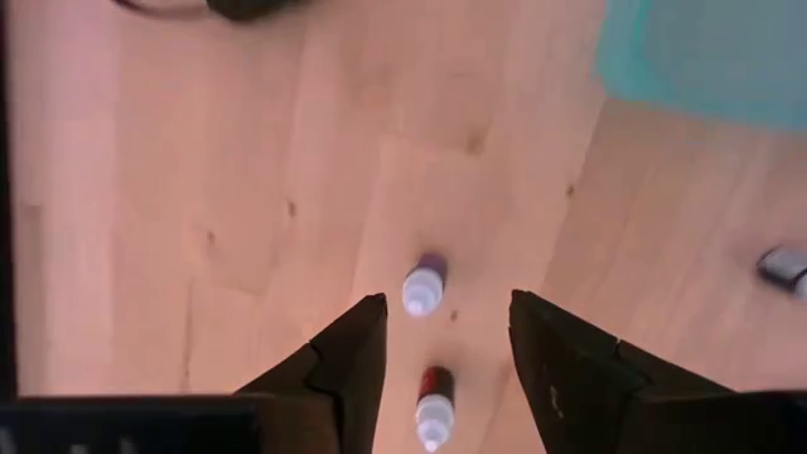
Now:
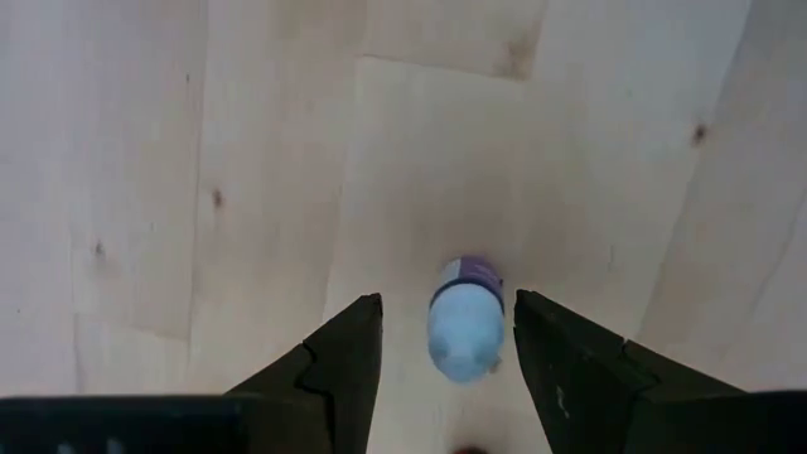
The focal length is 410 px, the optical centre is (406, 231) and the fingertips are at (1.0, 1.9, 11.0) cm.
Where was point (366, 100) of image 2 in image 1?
[386, 160]
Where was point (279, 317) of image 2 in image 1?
[324, 286]
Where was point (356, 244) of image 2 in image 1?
[374, 244]
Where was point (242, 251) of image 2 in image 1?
[304, 244]
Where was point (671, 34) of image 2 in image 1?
[556, 137]
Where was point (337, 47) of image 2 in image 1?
[372, 127]
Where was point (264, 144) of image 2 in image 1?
[322, 180]
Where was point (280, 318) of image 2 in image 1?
[325, 287]
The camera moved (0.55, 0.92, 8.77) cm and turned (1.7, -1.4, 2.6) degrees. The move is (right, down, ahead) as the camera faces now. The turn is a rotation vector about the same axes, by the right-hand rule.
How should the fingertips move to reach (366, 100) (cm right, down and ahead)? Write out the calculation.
Match in image 1: (386, 160)
Lens distortion: small
With the camera's turn undone = (386, 160) rotated by (-1.7, 1.4, -2.6) degrees = (393, 173)
Parallax in y = 173 - 100 = 73 px
Pixels from centre = 173 - 231 = -58 px
Depth = (focal length * move down - pixels from centre * move ahead) / parallax = (410 * 0.92 - (-58) * 8.77) / 73 = (377.2 - (-508.66)) / 73 = 885.86 / 73 = 12.1 cm
Right of the camera = (x - centre x) * depth / focal length = (366 - 406) * 12.1 / 410 = -1.2 cm
Down from the camera = (y - centre y) * depth / focal length = (100 - 231) * 12.1 / 410 = -3.9 cm
Offset = (right, down, depth) - fingertips = (-1.2, -3.9, 12.1) - (1.0, 1.9, 11.0) = (-2.2, -5.8, 1.1) cm
Would the fingertips close on that exact spot? no
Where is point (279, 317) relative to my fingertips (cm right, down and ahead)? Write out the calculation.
Match in image 1: (324, 286)
Lens distortion: small
With the camera's turn undone = (324, 286) rotated by (-1.7, 1.4, -2.6) degrees = (337, 302)
Parallax in x = 337 - 279 = 58 px
Pixels from centre = 337 - 406 = -69 px
Depth = (focal length * move right - pixels from centre * move ahead) / parallax = (410 * 0.55 - (-69) * 8.77) / 58 = (225.5 - (-605.13)) / 58 = 830.63 / 58 = 14.3 cm
Right of the camera = (x - centre x) * depth / focal length = (279 - 406) * 14.3 / 410 = -4.4 cm
Down from the camera = (y - centre y) * depth / focal length = (317 - 231) * 14.3 / 410 = 3.0 cm
Offset = (right, down, depth) - fingertips = (-4.4, 3.0, 14.3) - (1.0, 1.9, 11.0) = (-5.4, 1.1, 3.3) cm
Would the fingertips close on that exact spot? no
